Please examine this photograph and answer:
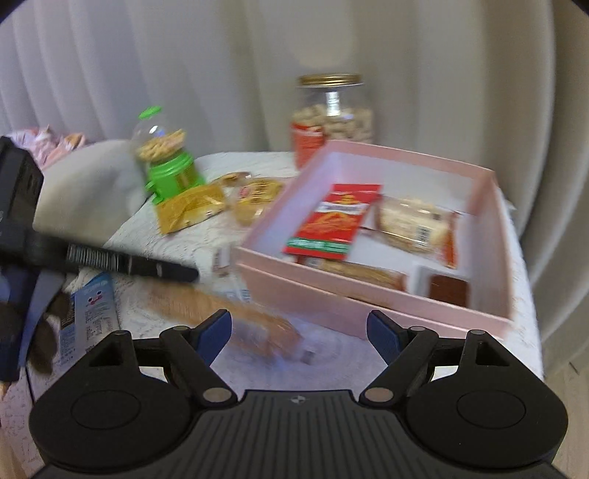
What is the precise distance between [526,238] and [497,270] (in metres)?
0.320

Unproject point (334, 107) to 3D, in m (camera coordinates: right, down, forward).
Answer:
(0.047, -0.188, 0.335)

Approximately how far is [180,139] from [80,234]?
0.207 meters

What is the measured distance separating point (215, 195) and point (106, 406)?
0.325m

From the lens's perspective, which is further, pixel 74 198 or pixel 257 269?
pixel 74 198

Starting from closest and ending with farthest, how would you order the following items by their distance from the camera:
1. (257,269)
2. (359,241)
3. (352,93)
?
(257,269)
(359,241)
(352,93)

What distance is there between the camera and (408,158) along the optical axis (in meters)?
0.287

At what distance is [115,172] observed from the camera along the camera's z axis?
347 mm

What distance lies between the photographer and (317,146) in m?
0.350

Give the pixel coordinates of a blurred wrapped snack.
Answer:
[236, 312]

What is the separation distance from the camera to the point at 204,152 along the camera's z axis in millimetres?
516

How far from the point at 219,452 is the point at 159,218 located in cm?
35.3

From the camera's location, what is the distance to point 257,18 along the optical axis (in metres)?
0.318

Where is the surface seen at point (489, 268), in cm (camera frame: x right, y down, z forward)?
(15.5, 1.8, 18.4)

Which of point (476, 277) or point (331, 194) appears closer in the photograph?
point (476, 277)

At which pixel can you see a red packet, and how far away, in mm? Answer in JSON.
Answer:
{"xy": [334, 221], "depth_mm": 284}

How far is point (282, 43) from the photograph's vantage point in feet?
1.104

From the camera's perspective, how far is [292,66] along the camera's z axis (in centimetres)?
36.5

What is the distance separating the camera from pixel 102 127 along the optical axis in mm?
388
